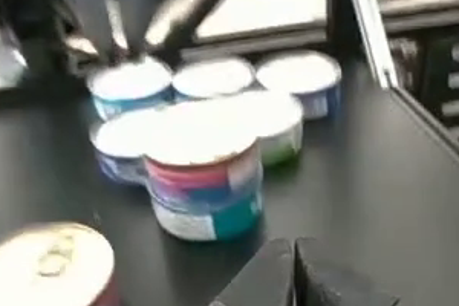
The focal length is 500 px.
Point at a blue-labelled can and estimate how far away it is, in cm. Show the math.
Position in the image: (129, 87)
Edges: (91, 97), (170, 76)
Size in the image = √((170 - 91)² + (97 - 76)²) = 82 px
Physical size ≈ 8.2 cm
Distance = focal length · physical size / size in the image = 500 · 8.2 / 82 = 50.0 cm
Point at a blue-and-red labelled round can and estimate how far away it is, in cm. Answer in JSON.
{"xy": [37, 299], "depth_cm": 27.2}
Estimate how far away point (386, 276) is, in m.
0.324
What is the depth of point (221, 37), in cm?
62.6
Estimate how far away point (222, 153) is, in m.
0.326
